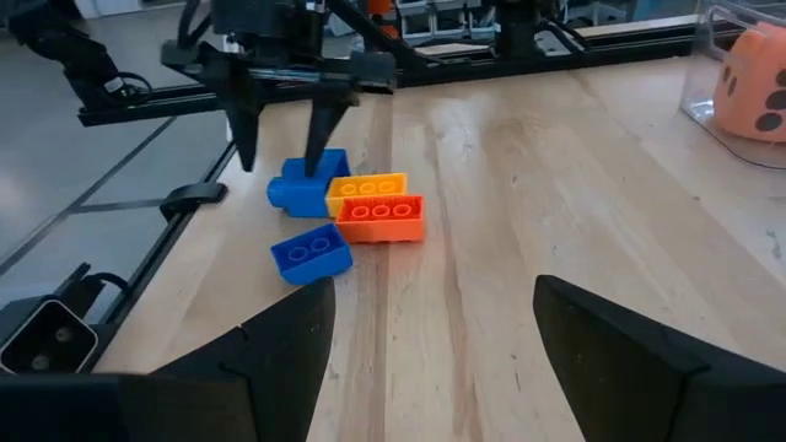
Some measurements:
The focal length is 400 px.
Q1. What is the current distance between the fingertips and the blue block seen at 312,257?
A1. around 18.1 centimeters

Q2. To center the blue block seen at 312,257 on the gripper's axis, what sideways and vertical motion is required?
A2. 6.8 centimeters to the left, then 6.2 centimeters down

